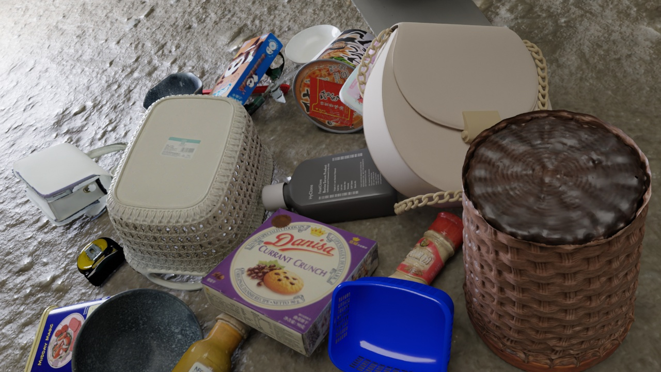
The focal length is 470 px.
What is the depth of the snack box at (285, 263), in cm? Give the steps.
Edge pixels: (331, 225), (253, 328)
Physical span ≈ 14.6 cm
Apparent span = √((331 − 253)² + (328 − 225)²) = 129 px
Depth = focal length × physical span / apparent span = 470 × 14.6 / 129 = 53.2 cm
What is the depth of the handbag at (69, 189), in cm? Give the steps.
Edge pixels: (13, 174), (112, 174)
Physical span ≈ 16.2 cm
Apparent span = 112 − 13 = 99 px
Depth = focal length × physical span / apparent span = 470 × 16.2 / 99 = 76.9 cm
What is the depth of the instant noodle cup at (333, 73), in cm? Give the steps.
Edge pixels: (348, 29), (348, 133)
Physical span ≈ 15.4 cm
Apparent span = 133 − 29 = 104 px
Depth = focal length × physical span / apparent span = 470 × 15.4 / 104 = 69.6 cm
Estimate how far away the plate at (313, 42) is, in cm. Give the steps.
Edge pixels: (292, 61), (332, 25)
Physical span ≈ 9.6 cm
Apparent span = √((332 − 292)² + (61 − 25)²) = 54 px
Depth = focal length × physical span / apparent span = 470 × 9.6 / 54 = 83.6 cm
